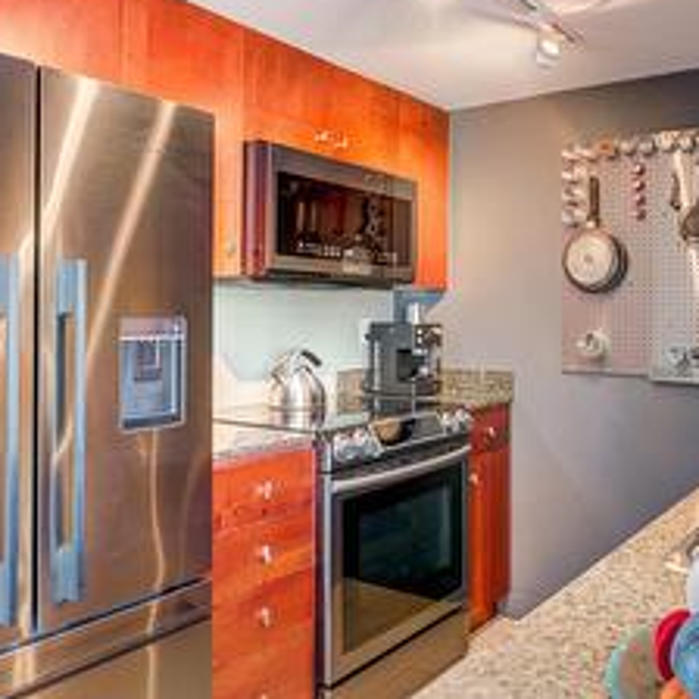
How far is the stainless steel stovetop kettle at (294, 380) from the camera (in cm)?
258.0
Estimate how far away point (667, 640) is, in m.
0.61
